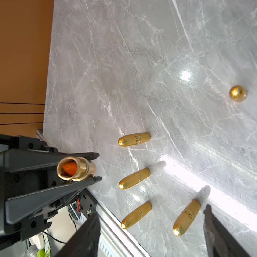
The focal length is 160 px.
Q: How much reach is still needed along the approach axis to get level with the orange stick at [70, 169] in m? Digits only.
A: 0.036
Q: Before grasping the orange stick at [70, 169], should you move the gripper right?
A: no
